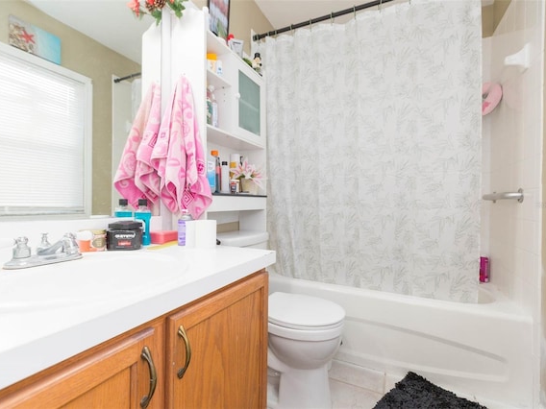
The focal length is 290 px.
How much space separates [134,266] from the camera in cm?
88

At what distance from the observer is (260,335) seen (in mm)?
970

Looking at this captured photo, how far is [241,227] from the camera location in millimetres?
1971

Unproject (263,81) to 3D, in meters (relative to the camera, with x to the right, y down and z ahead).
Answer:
(-0.06, -0.81, 1.90)

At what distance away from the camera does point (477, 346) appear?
4.71 feet

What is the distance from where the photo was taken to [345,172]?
175cm

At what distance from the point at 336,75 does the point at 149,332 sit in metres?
1.70

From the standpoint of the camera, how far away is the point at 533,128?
1.44m

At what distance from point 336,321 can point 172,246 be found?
0.77 metres

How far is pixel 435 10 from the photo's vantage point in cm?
153

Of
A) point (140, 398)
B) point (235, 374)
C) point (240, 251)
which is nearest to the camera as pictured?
point (140, 398)

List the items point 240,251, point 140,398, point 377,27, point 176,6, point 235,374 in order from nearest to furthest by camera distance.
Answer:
1. point 140,398
2. point 235,374
3. point 240,251
4. point 176,6
5. point 377,27

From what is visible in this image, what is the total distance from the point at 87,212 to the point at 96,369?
0.74 m

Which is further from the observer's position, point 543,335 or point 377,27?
point 377,27

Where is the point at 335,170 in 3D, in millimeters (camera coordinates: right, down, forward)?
(374, -207, 1770)

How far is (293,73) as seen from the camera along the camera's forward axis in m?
1.87

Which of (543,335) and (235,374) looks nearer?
(235,374)

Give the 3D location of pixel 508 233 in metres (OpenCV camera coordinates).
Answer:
(1.37, 0.17, 1.74)

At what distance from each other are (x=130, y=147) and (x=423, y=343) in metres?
1.71

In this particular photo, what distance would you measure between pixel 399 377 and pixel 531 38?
6.03ft

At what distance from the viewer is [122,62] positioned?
115cm

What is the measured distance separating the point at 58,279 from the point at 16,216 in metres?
0.28

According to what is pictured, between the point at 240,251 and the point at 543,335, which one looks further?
the point at 543,335
